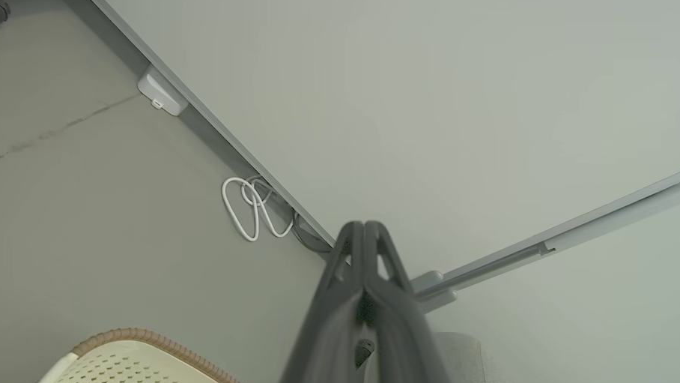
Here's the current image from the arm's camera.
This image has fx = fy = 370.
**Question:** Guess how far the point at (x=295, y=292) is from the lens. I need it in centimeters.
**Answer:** 81.5 cm.

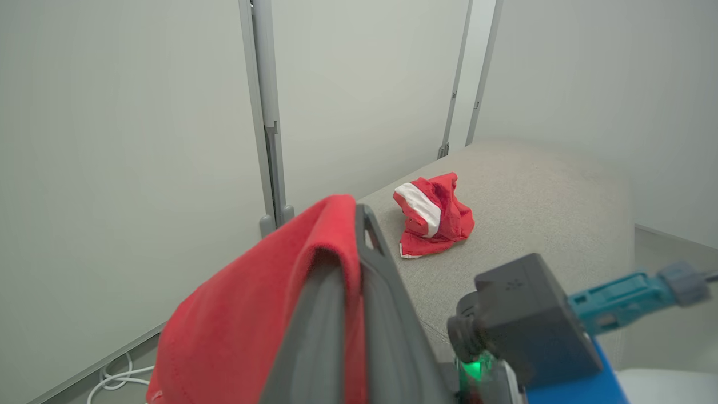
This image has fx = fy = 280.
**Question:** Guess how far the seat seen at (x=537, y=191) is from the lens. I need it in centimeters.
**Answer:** 67.8 cm.

